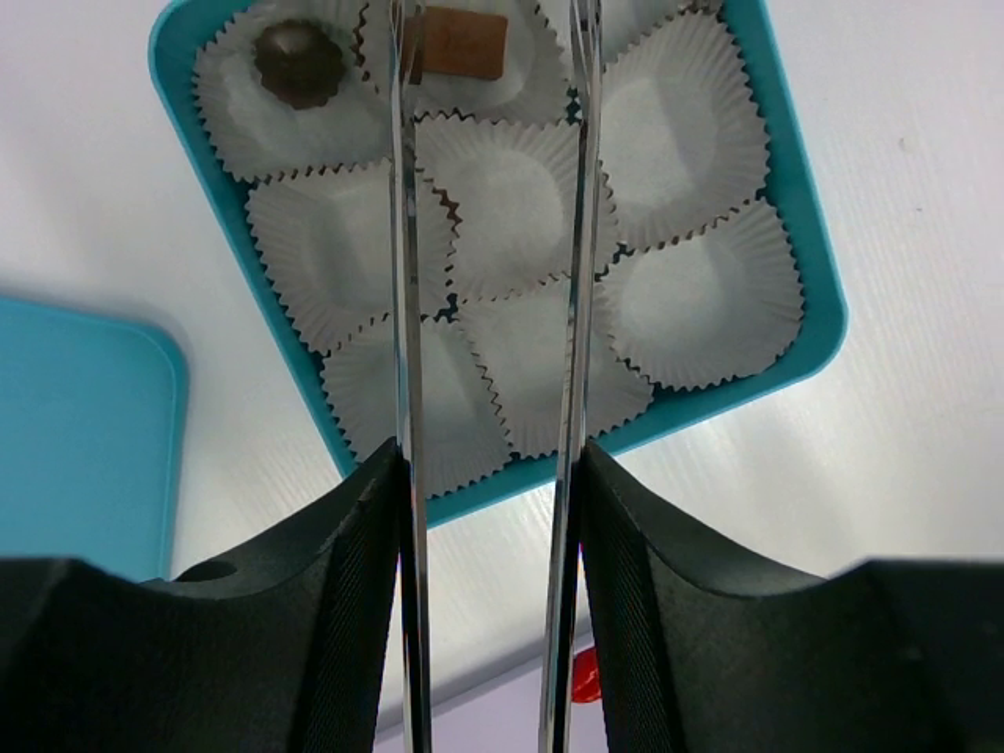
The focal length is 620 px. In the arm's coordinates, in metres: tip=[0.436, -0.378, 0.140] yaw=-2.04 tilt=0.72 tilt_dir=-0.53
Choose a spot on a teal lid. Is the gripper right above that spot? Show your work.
Teal lid: at (91, 385)
Spot straight below the gripper: (478, 392)
Error right in the image: about -0.160 m
Error up in the image: about 0.000 m
Image right, in the arm's axes = (cos(yaw), sin(yaw)) = (cos(-2.04), sin(-2.04)) = (-0.452, -0.892)
Image up, in the arm's axes = (-sin(yaw), cos(yaw)) = (0.892, -0.452)
Move = error right * image right + error up * image up = -0.160 * (-0.452, -0.892) + 0.000 * (0.892, -0.452) = (0.072, 0.143) m
New position = tip + move = (0.436, -0.378) + (0.072, 0.143) = (0.508, -0.235) m
Distance to move = sqrt(0.072^2 + 0.143^2) = 0.160 m
Lined up (within 0.02 m)? 0.160 >= 0.02, so no
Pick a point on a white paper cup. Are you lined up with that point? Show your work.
White paper cup: at (706, 309)
Spot straight below the gripper: (478, 392)
Error right in the image: about 0.096 m
Error up in the image: about 0.032 m
Image right, in the arm's axes = (cos(yaw), sin(yaw)) = (cos(-2.04), sin(-2.04)) = (-0.452, -0.892)
Image up, in the arm's axes = (-sin(yaw), cos(yaw)) = (0.892, -0.452)
Move = error right * image right + error up * image up = 0.096 * (-0.452, -0.892) + 0.032 * (0.892, -0.452) = (-0.015, -0.100) m
New position = tip + move = (0.436, -0.378) + (-0.015, -0.100) = (0.421, -0.478) m
Distance to move = sqrt((-0.015)^2 + (-0.100)^2) = 0.101 m
Lined up (within 0.02 m)? 0.101 >= 0.02, so no
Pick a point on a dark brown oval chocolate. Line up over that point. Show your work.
Dark brown oval chocolate: at (298, 61)
Spot straight below the gripper: (478, 392)
Error right in the image: about -0.061 m
Error up in the image: about 0.116 m
Image right, in the arm's axes = (cos(yaw), sin(yaw)) = (cos(-2.04), sin(-2.04)) = (-0.452, -0.892)
Image up, in the arm's axes = (-sin(yaw), cos(yaw)) = (0.892, -0.452)
Move = error right * image right + error up * image up = -0.061 * (-0.452, -0.892) + 0.116 * (0.892, -0.452) = (0.131, 0.002) m
New position = tip + move = (0.436, -0.378) + (0.131, 0.002) = (0.567, -0.376) m
Distance to move = sqrt(0.131^2 + 0.002^2) = 0.131 m
Lined up already (within 0.02 m)? 0.131 >= 0.02, so no
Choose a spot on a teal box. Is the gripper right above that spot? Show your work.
Teal box: at (168, 47)
Spot straight below the gripper: (478, 392)
Error right in the image: about -0.095 m
Error up in the image: about 0.111 m
Image right, in the arm's axes = (cos(yaw), sin(yaw)) = (cos(-2.04), sin(-2.04)) = (-0.452, -0.892)
Image up, in the arm's axes = (-sin(yaw), cos(yaw)) = (0.892, -0.452)
Move = error right * image right + error up * image up = -0.095 * (-0.452, -0.892) + 0.111 * (0.892, -0.452) = (0.142, 0.035) m
New position = tip + move = (0.436, -0.378) + (0.142, 0.035) = (0.578, -0.343) m
Distance to move = sqrt(0.142^2 + 0.035^2) = 0.146 m
Lined up (within 0.02 m)? 0.146 >= 0.02, so no
